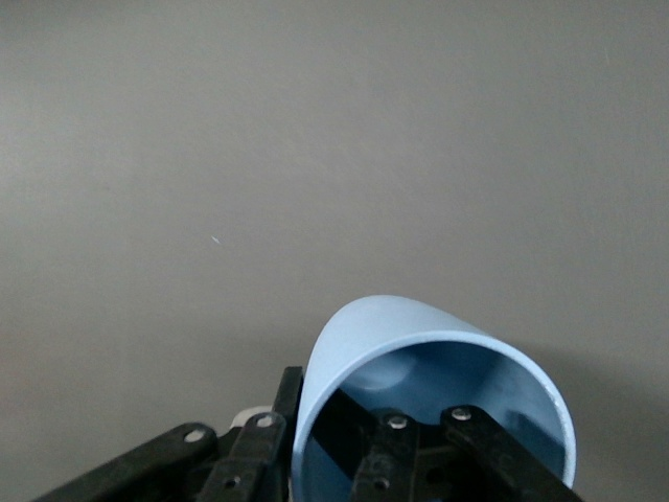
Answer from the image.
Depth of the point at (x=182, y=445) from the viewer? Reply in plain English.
From the viewpoint of this photo, the point at (x=182, y=445) is 10.6 centimeters away.
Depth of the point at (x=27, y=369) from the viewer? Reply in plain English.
From the viewpoint of this photo, the point at (x=27, y=369) is 57.9 centimeters away.
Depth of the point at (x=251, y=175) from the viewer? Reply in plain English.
From the viewpoint of this photo, the point at (x=251, y=175) is 40.5 centimeters away.
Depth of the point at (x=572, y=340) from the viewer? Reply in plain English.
From the viewpoint of this photo, the point at (x=572, y=340) is 27.9 centimeters away.
